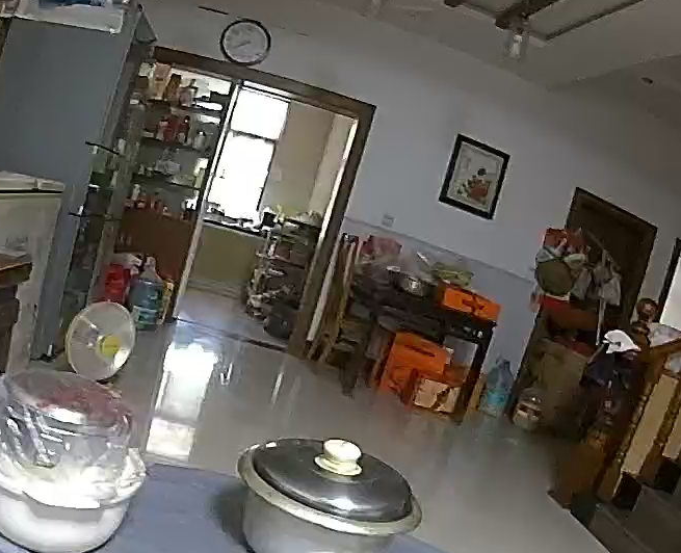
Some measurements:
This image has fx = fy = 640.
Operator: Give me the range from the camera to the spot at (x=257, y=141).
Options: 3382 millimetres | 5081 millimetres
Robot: 5081 millimetres
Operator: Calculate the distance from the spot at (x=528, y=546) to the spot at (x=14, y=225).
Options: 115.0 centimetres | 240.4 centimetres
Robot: 240.4 centimetres
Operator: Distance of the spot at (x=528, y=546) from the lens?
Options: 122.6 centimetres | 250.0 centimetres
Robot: 250.0 centimetres
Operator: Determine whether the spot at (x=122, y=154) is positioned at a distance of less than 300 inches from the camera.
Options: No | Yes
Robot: Yes
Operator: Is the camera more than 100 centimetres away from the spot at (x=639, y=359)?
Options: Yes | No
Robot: Yes
